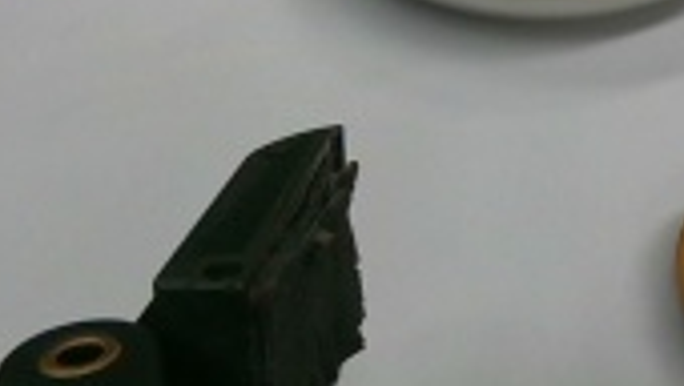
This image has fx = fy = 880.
the surface at x=605, y=50–the surface at x=428, y=223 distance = 90 millimeters
range to the surface at x=199, y=82 = 306 millimeters
measured distance the surface at x=199, y=82 to the surface at x=496, y=22 = 103 millimeters
straight-line distance the surface at x=279, y=74 to the surface at x=66, y=195 = 77 millimeters
the surface at x=66, y=195 observed depth = 283 millimeters
range to the surface at x=605, y=50 = 279 millimeters
